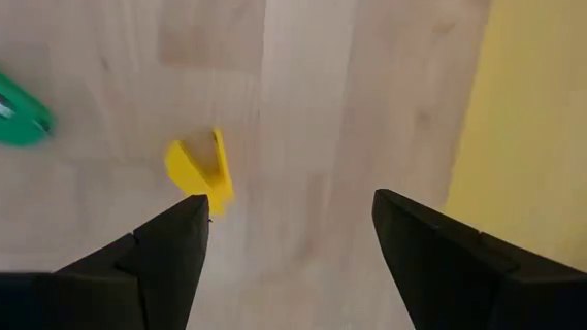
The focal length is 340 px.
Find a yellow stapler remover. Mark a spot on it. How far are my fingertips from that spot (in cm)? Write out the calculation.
Where the fingertips would meet: pixel (290, 203), depth ≈ 10.9 cm
Yellow stapler remover: pixel (200, 169), depth ≈ 15.7 cm
Forward = object depth - fingertip depth = 15.7 - 10.9 = 4.8 cm
Right of the fingertips ≈ -3.7 cm
Down from the fingertips ≈ -0.8 cm
Total distance = √(forward² + right² + down²) = √(4.8² + (-3.7)² + (-0.8)²) = 6.1 cm
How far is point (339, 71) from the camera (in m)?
0.17
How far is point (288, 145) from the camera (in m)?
0.18
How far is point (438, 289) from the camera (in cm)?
7.4
